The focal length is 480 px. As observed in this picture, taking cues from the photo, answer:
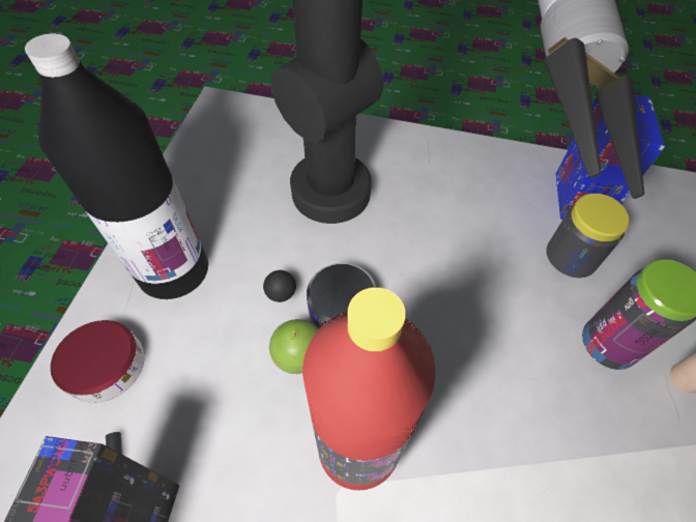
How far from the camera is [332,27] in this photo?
45.1 centimetres

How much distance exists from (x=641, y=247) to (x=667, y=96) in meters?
1.703

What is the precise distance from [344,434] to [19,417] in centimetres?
41.5

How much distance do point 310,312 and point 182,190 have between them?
280mm

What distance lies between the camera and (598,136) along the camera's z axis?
0.586m

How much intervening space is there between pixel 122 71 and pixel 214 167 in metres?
1.501

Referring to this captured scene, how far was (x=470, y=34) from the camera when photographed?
2130mm

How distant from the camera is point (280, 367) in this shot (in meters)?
0.525

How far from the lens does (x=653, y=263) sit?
0.466 metres

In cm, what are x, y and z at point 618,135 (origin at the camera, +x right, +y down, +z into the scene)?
(23.3, -10.8, 39.5)

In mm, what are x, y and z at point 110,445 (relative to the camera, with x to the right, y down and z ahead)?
(-238, 186, 498)

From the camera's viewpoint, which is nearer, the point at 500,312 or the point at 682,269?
the point at 682,269

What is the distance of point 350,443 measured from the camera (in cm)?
31.7

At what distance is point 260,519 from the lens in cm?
47.4

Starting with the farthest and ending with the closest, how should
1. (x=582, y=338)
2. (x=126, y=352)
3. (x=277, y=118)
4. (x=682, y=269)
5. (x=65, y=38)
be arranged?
(x=277, y=118), (x=582, y=338), (x=126, y=352), (x=682, y=269), (x=65, y=38)

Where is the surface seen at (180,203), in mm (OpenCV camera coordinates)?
(-179, -62, 526)

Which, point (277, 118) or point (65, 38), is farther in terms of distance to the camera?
point (277, 118)

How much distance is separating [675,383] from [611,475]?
14.8cm

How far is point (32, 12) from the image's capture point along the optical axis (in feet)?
6.992

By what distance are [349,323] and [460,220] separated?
1.536 ft

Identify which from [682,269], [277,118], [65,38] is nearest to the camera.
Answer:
[65,38]

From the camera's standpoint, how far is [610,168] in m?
0.587

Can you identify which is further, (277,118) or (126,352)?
(277,118)
